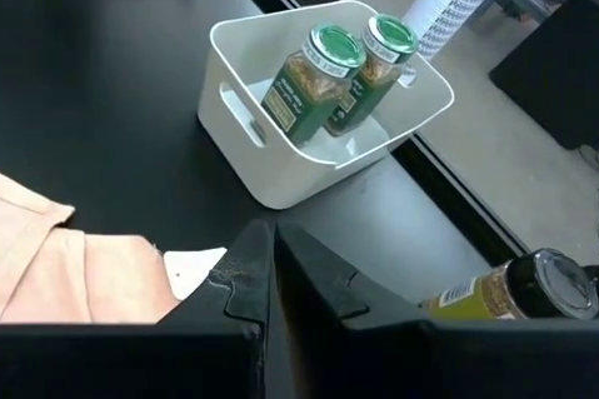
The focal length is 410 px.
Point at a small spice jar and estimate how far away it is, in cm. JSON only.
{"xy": [310, 85], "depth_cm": 29.6}
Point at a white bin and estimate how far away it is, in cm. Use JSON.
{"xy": [285, 173], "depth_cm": 28.2}
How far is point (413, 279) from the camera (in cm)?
33.4
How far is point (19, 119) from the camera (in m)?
0.30
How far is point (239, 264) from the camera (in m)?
0.08
